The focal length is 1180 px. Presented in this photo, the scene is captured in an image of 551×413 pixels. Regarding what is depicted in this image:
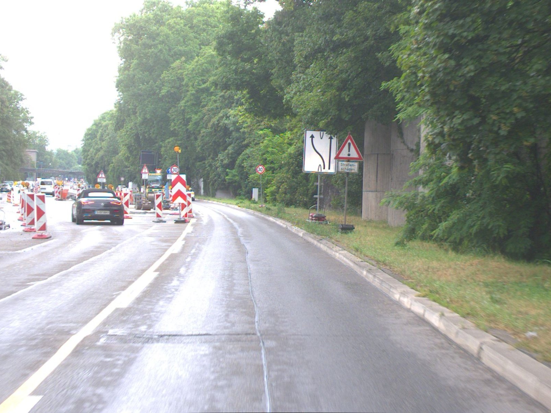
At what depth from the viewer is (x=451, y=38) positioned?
55.1ft

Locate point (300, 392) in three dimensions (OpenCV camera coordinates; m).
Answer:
(0.18, 1.36, 8.67)

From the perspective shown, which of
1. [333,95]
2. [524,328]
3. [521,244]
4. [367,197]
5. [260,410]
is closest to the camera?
[260,410]

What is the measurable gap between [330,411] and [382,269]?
11.3m

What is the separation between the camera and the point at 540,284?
16.6m

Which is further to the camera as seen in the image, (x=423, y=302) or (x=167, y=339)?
(x=423, y=302)

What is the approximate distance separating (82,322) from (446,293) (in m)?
4.78

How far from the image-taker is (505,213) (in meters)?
23.0

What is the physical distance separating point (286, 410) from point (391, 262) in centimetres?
1309

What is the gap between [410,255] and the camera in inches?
889

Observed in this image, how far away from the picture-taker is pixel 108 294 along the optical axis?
52.5 ft

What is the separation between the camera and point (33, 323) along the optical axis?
1290 cm

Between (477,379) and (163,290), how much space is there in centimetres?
792

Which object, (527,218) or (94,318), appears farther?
(527,218)

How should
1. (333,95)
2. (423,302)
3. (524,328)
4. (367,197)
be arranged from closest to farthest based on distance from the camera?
1. (524,328)
2. (423,302)
3. (333,95)
4. (367,197)

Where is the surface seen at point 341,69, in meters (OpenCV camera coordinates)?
(2.35, -4.90, 42.39)

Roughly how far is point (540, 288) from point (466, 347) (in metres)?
4.71

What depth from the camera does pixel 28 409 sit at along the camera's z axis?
794 cm

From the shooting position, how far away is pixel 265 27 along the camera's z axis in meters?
68.4

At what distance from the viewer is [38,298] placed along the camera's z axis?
15.4 meters

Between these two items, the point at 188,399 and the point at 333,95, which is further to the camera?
the point at 333,95

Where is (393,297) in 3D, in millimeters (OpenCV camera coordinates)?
(1606, 1233, 16124)

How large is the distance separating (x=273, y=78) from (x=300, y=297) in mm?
52530
